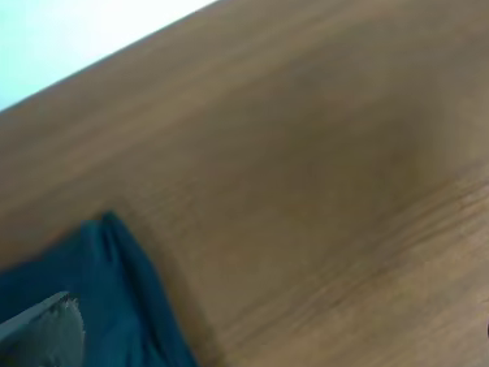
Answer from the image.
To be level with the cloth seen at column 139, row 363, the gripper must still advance 18 centimeters.
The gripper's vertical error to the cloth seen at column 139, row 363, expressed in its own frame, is 24 centimeters down.
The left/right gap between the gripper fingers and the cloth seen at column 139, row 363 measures 13 centimeters to the left.
